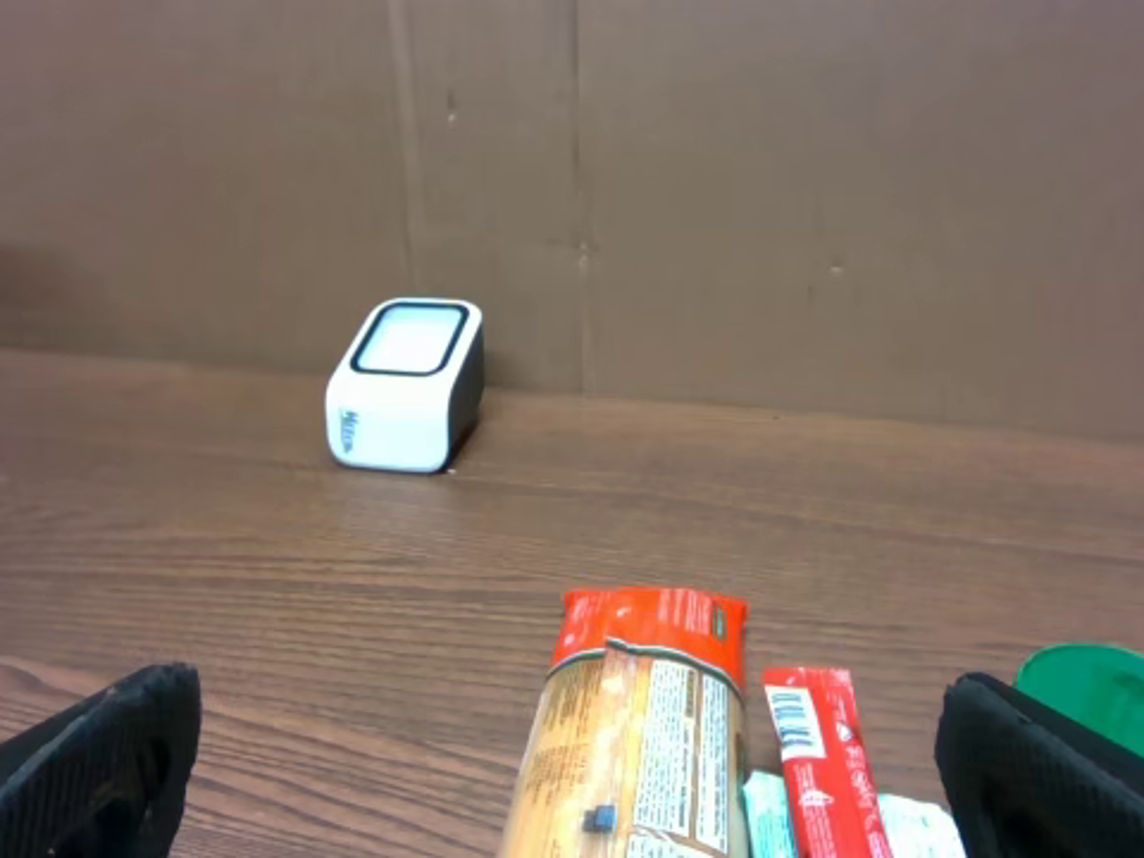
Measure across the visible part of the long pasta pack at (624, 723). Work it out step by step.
Real size ≈ 7.9 cm
Opposite edges: (535, 723), (742, 723)
Size in pixels = 742 - 535 = 207 px
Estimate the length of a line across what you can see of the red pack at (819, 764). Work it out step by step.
Real size ≈ 2.8 cm
Opposite edges: (784, 772), (863, 755)
Size in pixels = √((863 - 784)² + (772 - 755)²) = 81 px
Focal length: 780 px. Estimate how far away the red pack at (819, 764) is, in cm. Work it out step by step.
Distance = focal length · real size / size in pixels = 780 · 2.8 / 81 = 27.0 cm
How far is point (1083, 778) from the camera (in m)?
0.07
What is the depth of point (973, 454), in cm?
54.2
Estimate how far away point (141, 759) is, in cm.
8.4
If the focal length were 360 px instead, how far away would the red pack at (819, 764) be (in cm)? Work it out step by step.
Distance = focal length · real size / size in pixels = 360 · 2.8 / 81 = 12.4 cm
